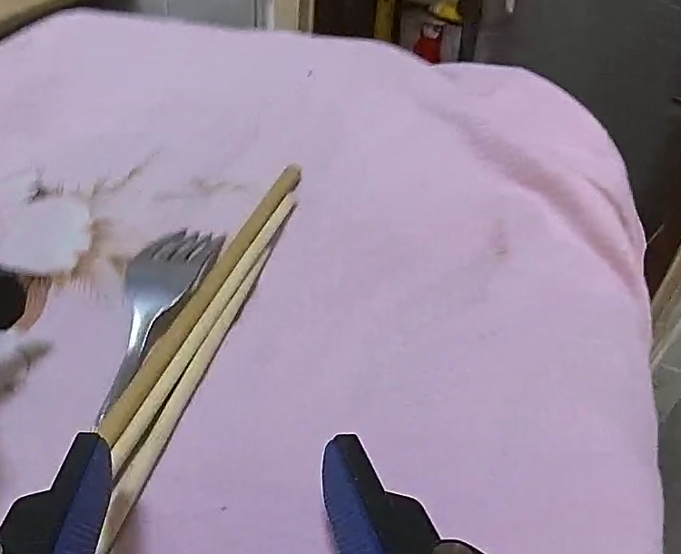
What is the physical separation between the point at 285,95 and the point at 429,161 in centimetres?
10.1

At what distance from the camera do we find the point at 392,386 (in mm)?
173

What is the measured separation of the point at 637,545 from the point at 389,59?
0.333 m

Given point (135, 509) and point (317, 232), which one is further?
point (317, 232)

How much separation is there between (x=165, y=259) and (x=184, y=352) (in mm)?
46

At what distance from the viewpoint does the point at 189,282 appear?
18.9 cm

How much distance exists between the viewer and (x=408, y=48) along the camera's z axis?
67.63 inches

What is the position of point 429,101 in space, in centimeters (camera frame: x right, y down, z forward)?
(5.8, -10.7, 33.0)

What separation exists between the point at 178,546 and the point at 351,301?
0.346 feet

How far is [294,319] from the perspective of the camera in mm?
189

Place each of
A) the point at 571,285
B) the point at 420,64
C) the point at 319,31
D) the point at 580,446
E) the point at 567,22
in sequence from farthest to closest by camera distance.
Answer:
the point at 567,22
the point at 319,31
the point at 420,64
the point at 571,285
the point at 580,446

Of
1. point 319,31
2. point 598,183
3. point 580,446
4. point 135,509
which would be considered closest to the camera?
point 135,509

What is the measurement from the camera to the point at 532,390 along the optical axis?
0.177 metres

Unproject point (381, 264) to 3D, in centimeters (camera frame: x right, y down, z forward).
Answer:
(1.6, -0.5, 21.8)

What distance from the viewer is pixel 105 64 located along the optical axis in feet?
1.145

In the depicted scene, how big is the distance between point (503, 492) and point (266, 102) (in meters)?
0.251

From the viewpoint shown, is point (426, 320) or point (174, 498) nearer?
point (174, 498)

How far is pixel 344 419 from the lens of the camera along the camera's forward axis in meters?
0.161

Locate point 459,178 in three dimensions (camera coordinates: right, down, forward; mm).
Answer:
(61, -48, 272)

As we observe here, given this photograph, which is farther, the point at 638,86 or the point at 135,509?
the point at 638,86

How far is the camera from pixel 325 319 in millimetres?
191

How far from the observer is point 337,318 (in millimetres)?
193

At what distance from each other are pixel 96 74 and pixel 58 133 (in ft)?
0.284
